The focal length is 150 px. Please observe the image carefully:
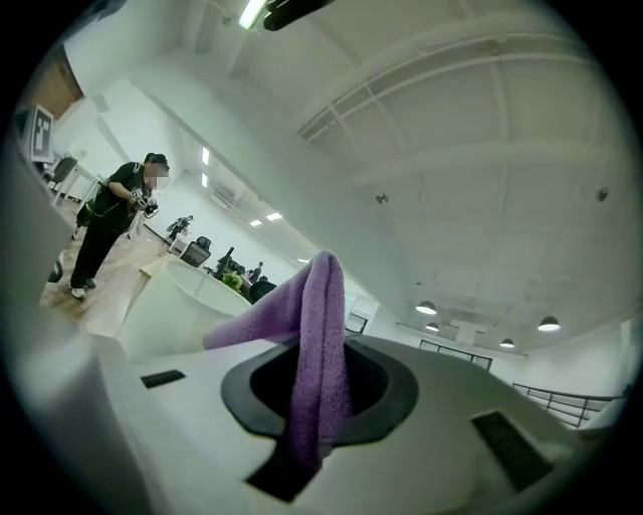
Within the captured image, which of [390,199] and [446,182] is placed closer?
[446,182]

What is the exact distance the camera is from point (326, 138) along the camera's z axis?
86.76 inches

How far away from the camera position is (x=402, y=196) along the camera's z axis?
2.506 m

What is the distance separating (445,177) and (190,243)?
14.757 feet

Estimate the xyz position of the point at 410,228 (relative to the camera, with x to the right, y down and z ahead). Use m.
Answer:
(1.912, -0.586, 3.001)

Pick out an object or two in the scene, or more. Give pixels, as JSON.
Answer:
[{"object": "person", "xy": [111, 227]}, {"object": "shade", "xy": [166, 312]}, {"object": "cloth", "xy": [317, 342]}]

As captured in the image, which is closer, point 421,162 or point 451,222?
point 421,162

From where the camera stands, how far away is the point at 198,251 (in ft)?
7.732

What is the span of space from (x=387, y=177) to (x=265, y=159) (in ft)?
6.583

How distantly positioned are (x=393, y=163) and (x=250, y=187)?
2256 millimetres

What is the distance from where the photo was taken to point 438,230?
261.8 centimetres

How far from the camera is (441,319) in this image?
4.598m

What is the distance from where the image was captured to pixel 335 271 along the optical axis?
0.104 metres

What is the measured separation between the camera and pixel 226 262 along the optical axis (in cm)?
150.7

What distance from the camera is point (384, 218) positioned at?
10.413 feet

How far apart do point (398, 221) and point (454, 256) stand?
1.606 meters

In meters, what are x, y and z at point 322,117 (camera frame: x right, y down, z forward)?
(-0.005, -1.992, 1.732)

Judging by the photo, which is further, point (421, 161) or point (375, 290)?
point (375, 290)
